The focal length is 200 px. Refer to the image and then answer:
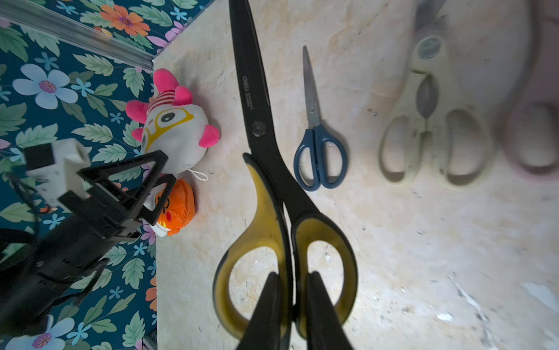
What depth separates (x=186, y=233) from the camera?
1.317 feet

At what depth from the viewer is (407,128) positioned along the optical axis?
0.179m

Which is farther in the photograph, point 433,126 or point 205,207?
point 205,207

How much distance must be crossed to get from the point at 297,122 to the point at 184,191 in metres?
0.242

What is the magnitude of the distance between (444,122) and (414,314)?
0.158 m

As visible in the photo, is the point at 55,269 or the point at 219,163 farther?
the point at 219,163

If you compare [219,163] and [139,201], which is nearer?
[139,201]

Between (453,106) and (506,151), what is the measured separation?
46mm

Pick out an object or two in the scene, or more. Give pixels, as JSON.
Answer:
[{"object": "yellow scissors", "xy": [258, 116]}]

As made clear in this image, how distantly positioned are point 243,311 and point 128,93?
0.594 metres

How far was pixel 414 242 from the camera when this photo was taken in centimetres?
17.6

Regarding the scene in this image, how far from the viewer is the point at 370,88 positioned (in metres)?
0.197

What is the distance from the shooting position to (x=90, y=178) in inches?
7.83

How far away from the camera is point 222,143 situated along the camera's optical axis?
333mm

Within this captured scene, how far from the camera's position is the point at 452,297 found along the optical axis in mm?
161

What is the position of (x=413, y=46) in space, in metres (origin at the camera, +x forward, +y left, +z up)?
(0.176, -0.118, 0.106)

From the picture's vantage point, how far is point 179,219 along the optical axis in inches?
13.78

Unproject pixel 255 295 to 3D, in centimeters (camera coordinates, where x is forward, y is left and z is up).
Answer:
(28.6, 4.0, -16.8)
